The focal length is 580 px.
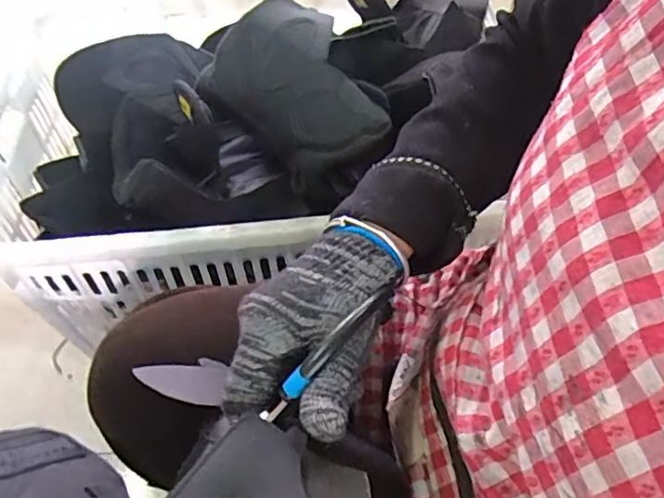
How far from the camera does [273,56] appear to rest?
656 millimetres

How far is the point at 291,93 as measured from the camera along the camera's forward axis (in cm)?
65.4

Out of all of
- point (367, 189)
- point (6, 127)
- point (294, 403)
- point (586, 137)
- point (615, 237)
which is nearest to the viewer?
point (615, 237)

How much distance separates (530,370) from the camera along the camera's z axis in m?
0.225

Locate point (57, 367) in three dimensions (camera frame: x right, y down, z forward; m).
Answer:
(-0.443, 0.190, 0.965)

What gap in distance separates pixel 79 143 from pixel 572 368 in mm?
867

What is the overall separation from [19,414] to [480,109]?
3.016 ft

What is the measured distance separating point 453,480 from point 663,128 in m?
0.214

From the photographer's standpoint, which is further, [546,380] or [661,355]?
[546,380]

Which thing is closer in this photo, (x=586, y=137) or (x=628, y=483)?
(x=628, y=483)

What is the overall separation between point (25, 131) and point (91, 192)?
0.139 metres

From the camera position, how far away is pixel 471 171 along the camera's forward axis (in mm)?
366

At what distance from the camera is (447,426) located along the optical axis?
0.329 meters

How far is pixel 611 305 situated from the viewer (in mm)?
185

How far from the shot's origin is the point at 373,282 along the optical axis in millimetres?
334

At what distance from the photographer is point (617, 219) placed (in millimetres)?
198

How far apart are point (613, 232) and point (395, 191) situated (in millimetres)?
169

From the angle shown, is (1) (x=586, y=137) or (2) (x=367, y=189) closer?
(1) (x=586, y=137)

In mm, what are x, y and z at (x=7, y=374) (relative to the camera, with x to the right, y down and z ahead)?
(-527, 204, 978)

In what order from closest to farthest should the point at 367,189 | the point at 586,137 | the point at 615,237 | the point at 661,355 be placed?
1. the point at 661,355
2. the point at 615,237
3. the point at 586,137
4. the point at 367,189

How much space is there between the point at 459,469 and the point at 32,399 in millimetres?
883

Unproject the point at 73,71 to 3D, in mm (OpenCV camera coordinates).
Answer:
(-393, -273, 896)

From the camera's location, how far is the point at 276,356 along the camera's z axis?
31.7cm
